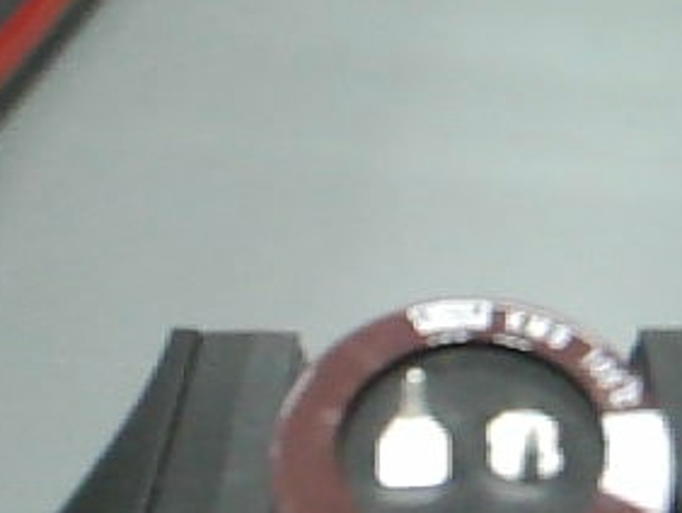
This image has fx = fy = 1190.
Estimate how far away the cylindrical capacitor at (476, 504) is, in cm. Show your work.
Real size ≈ 3.2 cm
Opposite edges: (276, 504), (668, 504)
Size in pixels = 668 - 276 = 392 px
Depth = focal length · real size / size in pixels = 1190 · 3.2 / 392 = 9.7 cm
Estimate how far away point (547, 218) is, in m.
1.727
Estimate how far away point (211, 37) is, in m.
2.086
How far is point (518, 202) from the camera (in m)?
1.755
